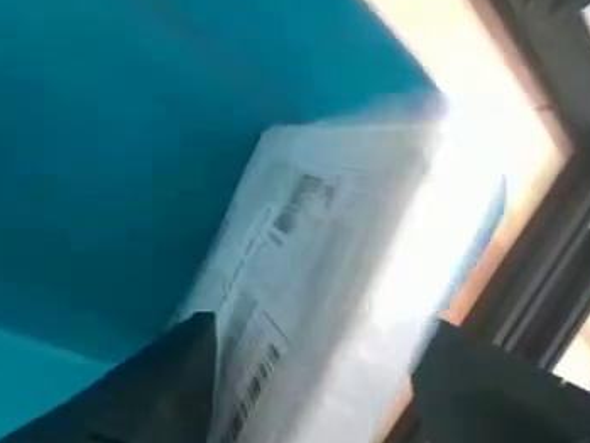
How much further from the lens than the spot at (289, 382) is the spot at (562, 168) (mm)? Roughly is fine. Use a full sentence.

From the viewpoint, the spot at (562, 168) is farther than the spot at (289, 382) by approximately 212 millimetres.

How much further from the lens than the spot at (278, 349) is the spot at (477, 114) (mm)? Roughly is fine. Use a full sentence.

From the viewpoint, the spot at (477, 114) is farther than the spot at (278, 349) by approximately 154 millimetres.

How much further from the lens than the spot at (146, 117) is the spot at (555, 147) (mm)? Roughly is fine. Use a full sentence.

From the viewpoint, the spot at (555, 147) is farther than the spot at (146, 117) by approximately 119 millimetres.

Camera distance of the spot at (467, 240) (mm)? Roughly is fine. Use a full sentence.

The range from the camera to the spot at (467, 240) is 80 millimetres.

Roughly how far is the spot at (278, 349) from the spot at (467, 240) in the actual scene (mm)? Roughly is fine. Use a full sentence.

The distance of the spot at (278, 349) from the spot at (467, 240) is about 34 millimetres.

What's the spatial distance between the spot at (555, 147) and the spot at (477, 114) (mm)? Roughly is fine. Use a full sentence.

The Euclidean distance from the spot at (555, 147) to the spot at (477, 114) measures 67 millimetres.

